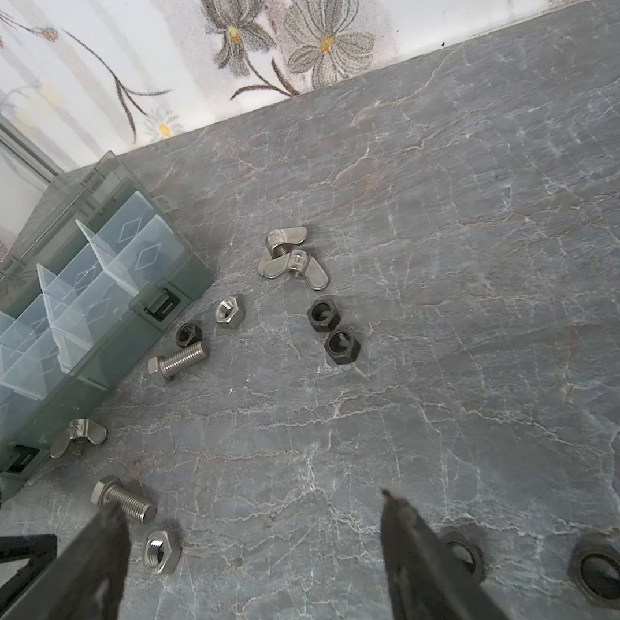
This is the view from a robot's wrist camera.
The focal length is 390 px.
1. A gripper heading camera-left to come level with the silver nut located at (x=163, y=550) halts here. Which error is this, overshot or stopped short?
Stopped short.
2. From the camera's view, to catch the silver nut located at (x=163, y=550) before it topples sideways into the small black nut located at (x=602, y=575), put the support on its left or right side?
Right.
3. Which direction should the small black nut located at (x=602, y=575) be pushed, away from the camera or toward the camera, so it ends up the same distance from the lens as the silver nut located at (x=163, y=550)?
Away from the camera.
